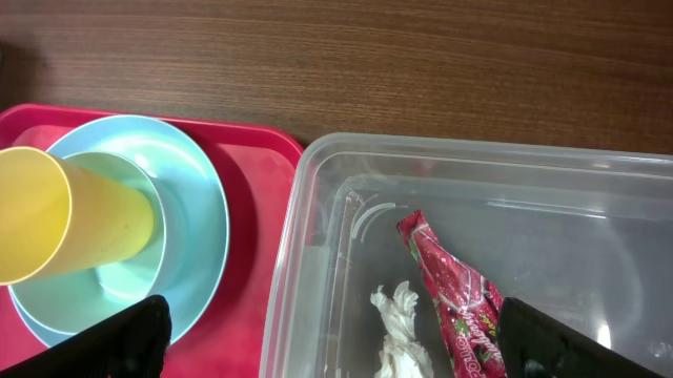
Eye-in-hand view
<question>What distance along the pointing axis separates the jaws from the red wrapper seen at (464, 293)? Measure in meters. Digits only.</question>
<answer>0.10</answer>
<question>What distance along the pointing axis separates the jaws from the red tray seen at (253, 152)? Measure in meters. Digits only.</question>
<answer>0.18</answer>
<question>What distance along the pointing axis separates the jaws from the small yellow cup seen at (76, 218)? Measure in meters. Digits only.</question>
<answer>0.08</answer>
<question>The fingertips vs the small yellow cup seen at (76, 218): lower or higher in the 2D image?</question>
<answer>lower</answer>
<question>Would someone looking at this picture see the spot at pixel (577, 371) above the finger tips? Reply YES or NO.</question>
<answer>NO</answer>
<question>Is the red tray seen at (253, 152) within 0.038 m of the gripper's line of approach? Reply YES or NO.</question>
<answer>NO</answer>
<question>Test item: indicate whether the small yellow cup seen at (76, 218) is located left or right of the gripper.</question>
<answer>left</answer>
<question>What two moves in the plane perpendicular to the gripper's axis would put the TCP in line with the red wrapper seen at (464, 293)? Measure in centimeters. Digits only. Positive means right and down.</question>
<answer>[8, 8]</answer>
